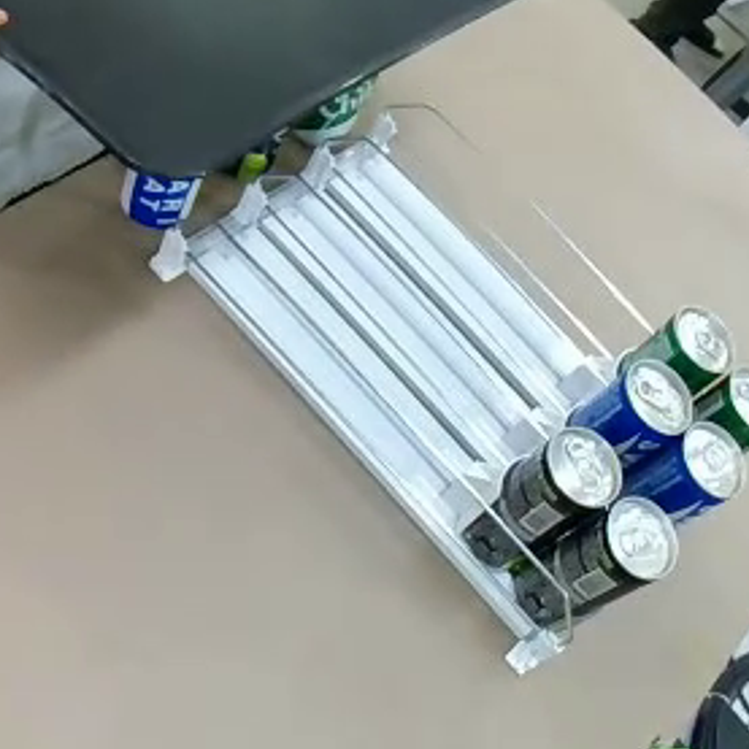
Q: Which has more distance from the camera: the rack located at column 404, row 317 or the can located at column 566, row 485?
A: The rack is farther.
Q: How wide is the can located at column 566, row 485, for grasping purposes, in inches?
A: It measures about 1.9 inches.
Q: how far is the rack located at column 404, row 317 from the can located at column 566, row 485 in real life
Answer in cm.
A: Around 21.7 centimetres, point to point.
